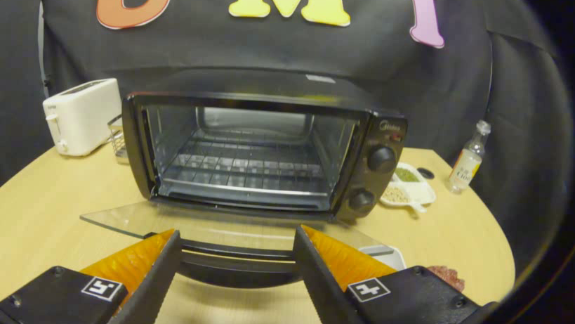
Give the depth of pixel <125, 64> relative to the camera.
48.3 cm
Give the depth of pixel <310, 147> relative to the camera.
44.0 cm
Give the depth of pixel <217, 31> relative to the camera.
50.3 cm
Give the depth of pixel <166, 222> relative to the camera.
28.6 cm
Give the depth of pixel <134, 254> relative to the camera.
9.3 cm
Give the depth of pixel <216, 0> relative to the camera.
45.3 cm
